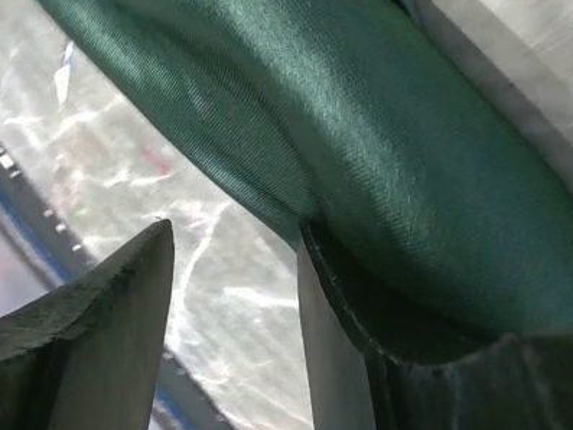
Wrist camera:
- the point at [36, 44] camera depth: 200 millimeters.
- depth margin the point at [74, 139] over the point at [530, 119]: 131 millimeters.
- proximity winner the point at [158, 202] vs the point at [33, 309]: The point at [33, 309].
